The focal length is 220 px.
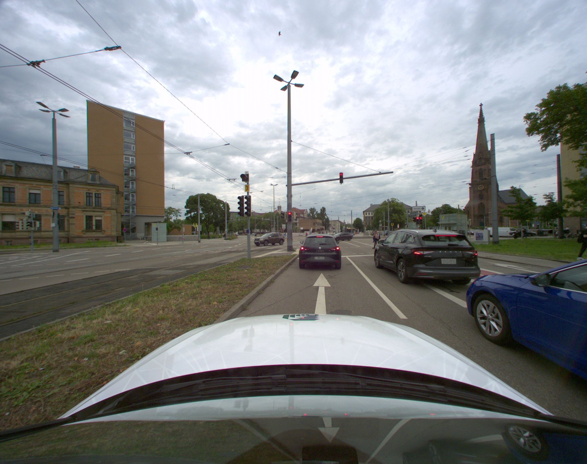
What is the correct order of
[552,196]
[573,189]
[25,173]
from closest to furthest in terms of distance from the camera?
[573,189] → [552,196] → [25,173]

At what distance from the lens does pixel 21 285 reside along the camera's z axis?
706 cm

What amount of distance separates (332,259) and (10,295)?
9325mm

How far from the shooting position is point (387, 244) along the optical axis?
314 inches

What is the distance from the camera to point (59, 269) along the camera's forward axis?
34.5 ft

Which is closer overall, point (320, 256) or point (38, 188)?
point (320, 256)

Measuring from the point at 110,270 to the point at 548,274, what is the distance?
13.4 metres

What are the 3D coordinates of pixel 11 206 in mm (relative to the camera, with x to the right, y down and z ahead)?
(-44548, -3706, 34216)

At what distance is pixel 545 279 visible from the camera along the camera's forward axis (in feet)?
7.78

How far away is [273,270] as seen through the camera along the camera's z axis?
26.6 ft

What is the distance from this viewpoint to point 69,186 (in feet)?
124

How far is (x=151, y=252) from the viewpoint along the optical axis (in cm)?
1958

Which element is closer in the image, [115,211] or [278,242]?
[278,242]

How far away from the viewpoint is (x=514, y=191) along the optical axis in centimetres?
2293

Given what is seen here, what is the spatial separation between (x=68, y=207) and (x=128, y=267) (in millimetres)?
41308

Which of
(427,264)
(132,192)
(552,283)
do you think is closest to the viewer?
(552,283)

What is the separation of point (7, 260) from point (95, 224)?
29067 mm

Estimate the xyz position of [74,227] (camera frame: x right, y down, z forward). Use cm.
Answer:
(-3863, -56, 3799)

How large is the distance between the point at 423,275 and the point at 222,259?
10827 mm

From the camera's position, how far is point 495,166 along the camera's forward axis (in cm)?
2010

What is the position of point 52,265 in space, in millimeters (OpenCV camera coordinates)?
(-13890, 1951, 12438)

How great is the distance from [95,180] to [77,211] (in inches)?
247

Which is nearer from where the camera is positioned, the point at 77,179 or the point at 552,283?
the point at 552,283
